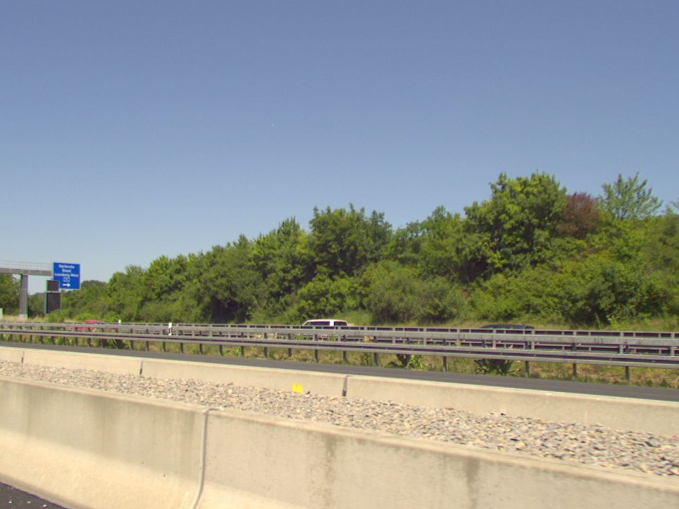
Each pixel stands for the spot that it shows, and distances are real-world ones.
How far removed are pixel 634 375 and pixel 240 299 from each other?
54378mm

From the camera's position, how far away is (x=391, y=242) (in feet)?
191

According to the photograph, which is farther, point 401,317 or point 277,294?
point 277,294

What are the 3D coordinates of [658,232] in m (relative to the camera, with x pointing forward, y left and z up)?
(45.04, -21.70, 1.36)

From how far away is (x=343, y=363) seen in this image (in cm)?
2397

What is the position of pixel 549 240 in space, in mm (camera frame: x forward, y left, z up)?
(49162, -15774, 994)

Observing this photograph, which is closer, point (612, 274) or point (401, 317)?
point (612, 274)

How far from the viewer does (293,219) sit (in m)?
73.5

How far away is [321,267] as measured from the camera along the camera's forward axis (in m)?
63.6

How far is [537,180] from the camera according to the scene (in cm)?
5221

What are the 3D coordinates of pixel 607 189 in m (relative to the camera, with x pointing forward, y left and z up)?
(46.28, -18.73, 4.37)

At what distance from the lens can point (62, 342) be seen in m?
34.7

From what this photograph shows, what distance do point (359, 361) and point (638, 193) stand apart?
99.4 ft

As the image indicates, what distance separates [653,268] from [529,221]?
9437mm

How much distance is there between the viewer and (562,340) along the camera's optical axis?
17.8 meters

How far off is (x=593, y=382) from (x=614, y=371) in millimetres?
1904

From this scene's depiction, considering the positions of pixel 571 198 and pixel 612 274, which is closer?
pixel 612 274

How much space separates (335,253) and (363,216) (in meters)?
6.33

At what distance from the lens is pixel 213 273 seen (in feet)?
240

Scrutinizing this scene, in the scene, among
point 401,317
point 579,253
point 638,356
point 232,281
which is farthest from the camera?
point 232,281

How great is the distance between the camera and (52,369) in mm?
9276

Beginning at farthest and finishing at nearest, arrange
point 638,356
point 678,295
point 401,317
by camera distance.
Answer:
point 401,317, point 678,295, point 638,356

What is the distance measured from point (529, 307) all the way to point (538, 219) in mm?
6902
